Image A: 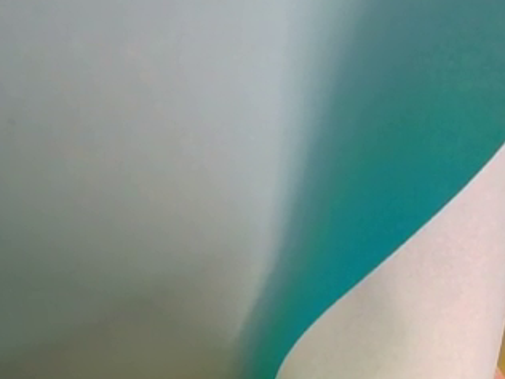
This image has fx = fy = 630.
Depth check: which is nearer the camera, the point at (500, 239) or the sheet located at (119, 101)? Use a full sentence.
Comparing the point at (500, 239) and the sheet located at (119, 101), the smaller distance from the camera belongs to the sheet located at (119, 101).
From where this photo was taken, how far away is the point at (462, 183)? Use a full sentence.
The z-distance from the camera to the point at (462, 183) is 89 millimetres.
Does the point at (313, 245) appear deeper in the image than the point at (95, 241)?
Yes.
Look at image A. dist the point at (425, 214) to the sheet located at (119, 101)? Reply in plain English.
Straight-line distance, the point at (425, 214) to the sheet located at (119, 101): 48 millimetres.
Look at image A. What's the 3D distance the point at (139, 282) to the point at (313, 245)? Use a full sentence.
The segment joining the point at (139, 282) and the point at (313, 245) has a length of 26 millimetres.
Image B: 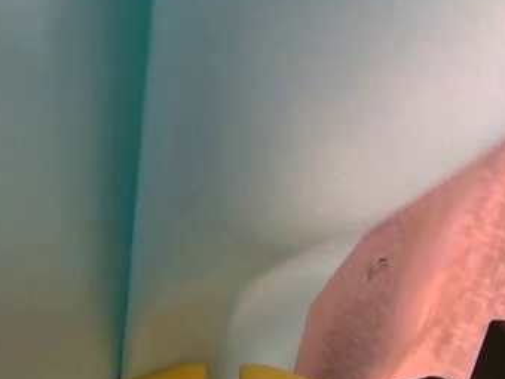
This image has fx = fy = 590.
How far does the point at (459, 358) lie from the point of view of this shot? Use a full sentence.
Looking through the camera, the point at (459, 358) is about 298 millimetres away.
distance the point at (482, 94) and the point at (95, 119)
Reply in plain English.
Straight-line distance, the point at (482, 94) to the point at (95, 119): 53 millimetres.
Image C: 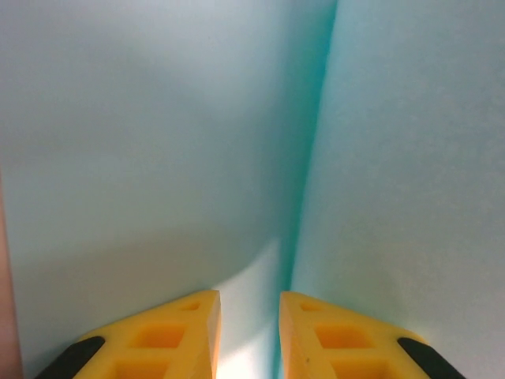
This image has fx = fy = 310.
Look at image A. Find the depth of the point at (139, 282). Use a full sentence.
The estimated depth of the point at (139, 282) from the camera is 70 millimetres.
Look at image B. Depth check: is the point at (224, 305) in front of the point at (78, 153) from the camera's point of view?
No.
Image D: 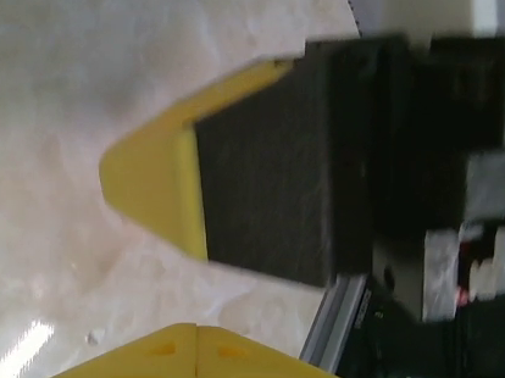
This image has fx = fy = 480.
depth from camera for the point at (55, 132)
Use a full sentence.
The range from the camera to the point at (55, 132) is 194 millimetres.
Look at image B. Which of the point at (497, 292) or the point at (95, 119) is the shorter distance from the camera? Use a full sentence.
Of the two, the point at (497, 292) and the point at (95, 119), the one nearest the camera is the point at (95, 119).
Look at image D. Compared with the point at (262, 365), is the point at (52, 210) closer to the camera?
No.
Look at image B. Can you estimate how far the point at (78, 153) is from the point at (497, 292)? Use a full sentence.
The distance of the point at (497, 292) from the point at (78, 153) is about 306 millimetres.
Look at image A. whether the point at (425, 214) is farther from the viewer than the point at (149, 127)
Yes.
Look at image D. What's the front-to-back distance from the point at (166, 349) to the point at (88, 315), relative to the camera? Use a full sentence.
The distance from the camera to the point at (88, 315) exceeds that to the point at (166, 349) by 119 millimetres.
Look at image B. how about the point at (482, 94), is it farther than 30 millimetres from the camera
Yes.
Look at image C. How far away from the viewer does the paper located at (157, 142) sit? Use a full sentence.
The depth of the paper located at (157, 142) is 61 millimetres.
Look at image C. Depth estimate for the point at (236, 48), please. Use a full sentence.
The image puts the point at (236, 48) at a depth of 68 millimetres.
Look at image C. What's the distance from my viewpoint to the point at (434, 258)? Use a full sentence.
The camera is separated from the point at (434, 258) by 63 millimetres.
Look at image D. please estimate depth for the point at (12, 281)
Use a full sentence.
The camera's distance to the point at (12, 281) comes out to 172 millimetres.
